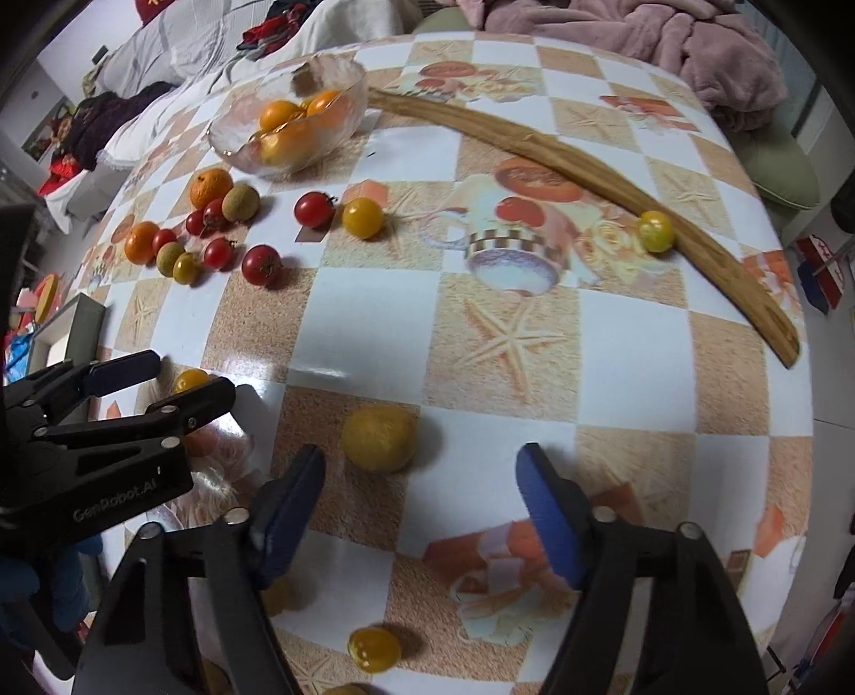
ok so the long curved wooden stick @ 588,177 and the yellow-brown round fruit @ 378,437, which one is further away from the camera in this shot
Answer:
The long curved wooden stick.
What is the true 3D distance from the long curved wooden stick @ 588,177 to the yellow tomato @ 656,231 in cm? No need to be exact.
Answer:
5cm.
For my lab report, what is the width of the yellow-brown round fruit @ 378,437 in cm? No need to be exact.
Answer:
3cm.
